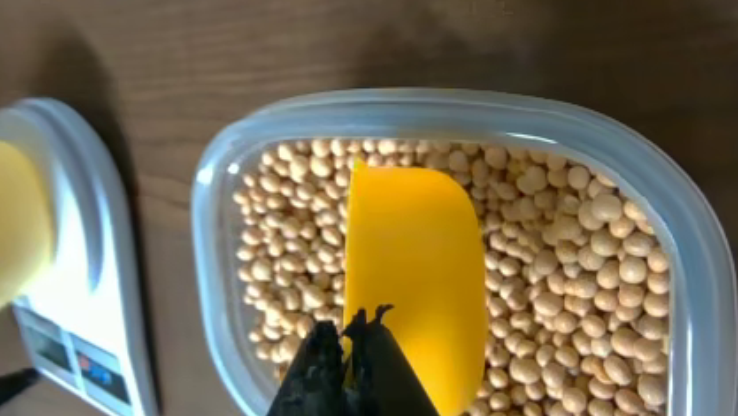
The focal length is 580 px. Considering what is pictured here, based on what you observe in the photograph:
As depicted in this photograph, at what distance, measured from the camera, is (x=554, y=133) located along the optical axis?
0.131 metres

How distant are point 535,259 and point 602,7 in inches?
3.30

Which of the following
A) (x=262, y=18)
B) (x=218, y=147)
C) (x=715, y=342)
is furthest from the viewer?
(x=262, y=18)

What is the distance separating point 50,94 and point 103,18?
0.294 ft

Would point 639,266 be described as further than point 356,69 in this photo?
No

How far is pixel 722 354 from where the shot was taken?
122 mm

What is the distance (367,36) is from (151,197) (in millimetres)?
182

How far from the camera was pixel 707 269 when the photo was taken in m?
0.120

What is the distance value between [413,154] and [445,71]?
0.057 meters

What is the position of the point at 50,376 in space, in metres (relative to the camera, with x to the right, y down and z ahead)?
(-0.254, 0.134, 0.448)

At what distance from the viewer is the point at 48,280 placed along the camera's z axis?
14.27 inches

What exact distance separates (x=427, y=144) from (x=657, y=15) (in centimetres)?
8.0

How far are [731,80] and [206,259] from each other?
6.94 inches

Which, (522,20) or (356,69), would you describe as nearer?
(522,20)

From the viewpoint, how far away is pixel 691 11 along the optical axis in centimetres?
17.0

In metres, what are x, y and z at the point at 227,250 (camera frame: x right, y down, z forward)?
(-0.052, 0.015, 0.209)

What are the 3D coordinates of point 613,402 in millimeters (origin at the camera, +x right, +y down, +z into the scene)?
(65, 52, 161)

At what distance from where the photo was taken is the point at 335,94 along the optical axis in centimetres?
16.8

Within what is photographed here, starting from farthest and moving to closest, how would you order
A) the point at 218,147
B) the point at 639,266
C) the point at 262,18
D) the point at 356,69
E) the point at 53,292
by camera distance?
the point at 53,292
the point at 262,18
the point at 356,69
the point at 218,147
the point at 639,266

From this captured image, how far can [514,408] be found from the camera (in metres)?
0.179

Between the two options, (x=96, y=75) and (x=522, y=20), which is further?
(x=96, y=75)

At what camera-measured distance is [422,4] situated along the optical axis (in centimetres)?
21.6

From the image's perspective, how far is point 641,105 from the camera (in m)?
0.184
